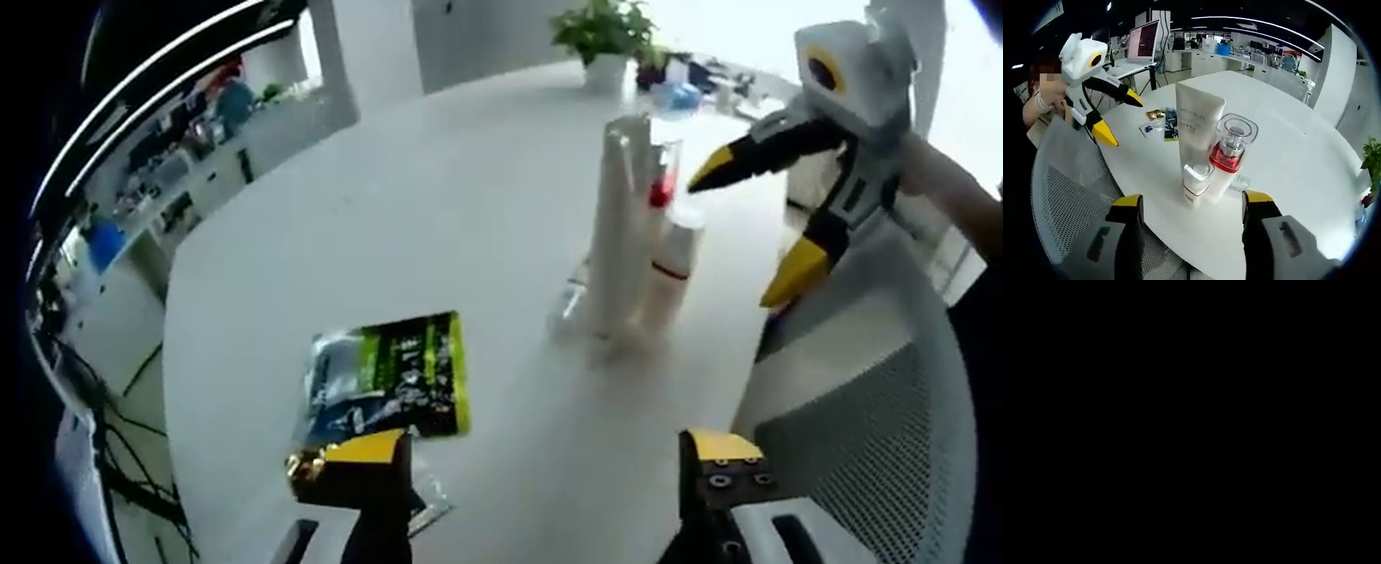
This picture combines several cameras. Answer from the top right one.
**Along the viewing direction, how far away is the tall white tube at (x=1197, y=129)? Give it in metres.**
0.134 metres.

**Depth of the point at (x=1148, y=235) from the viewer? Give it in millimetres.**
156 millimetres.

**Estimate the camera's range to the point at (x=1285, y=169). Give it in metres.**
0.258 metres.

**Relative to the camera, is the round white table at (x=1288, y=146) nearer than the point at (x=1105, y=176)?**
No.

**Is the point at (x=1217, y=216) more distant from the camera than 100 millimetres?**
Yes.

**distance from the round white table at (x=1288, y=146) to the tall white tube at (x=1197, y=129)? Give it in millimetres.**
364 millimetres.

